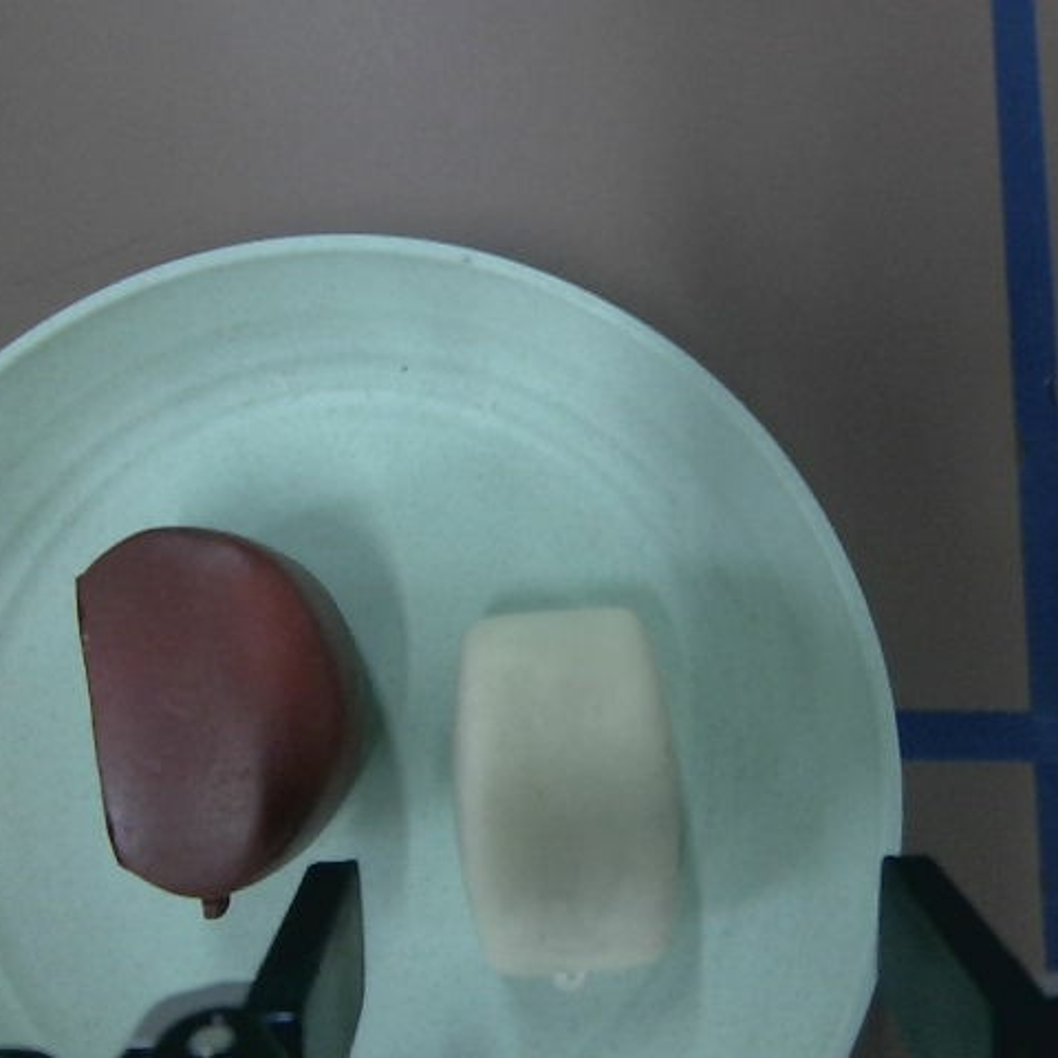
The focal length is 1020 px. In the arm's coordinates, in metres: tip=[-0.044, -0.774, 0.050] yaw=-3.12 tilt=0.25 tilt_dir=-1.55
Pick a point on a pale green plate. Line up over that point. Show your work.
Pale green plate: pixel (435, 424)
Spot straight below the gripper: (611, 885)
Error right in the image ≈ -0.033 m
Error up in the image ≈ 0.086 m
Image right, in the arm's axes = (cos(yaw), sin(yaw)) = (cos(-3.12), sin(-3.12)) = (-1.000, -0.022)
Image up, in the arm's axes = (-sin(yaw), cos(yaw)) = (0.022, -1.000)
Move = error right · image right + error up · image up = -0.033 · (-1.000, -0.022) + 0.086 · (0.022, -1.000) = (0.035, -0.085) m
Goal = tip + move = (-0.044, -0.774) + (0.035, -0.085) = (-0.009, -0.859) m
Distance to move = √(0.035² + (-0.085)²) = 0.092 m
Lined up before moving (within 0.02 m)? 0.092 ≥ 0.02, so no
